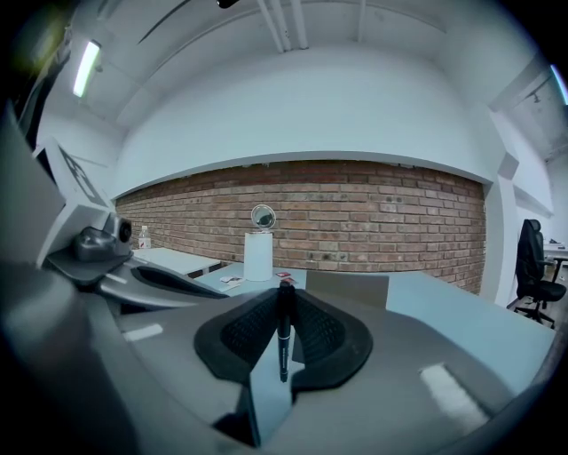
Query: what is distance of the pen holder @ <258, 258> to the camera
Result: about 57 centimetres
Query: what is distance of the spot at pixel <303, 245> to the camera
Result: about 77 centimetres
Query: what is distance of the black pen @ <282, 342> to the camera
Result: about 11 centimetres
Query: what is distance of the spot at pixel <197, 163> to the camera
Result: about 81 centimetres
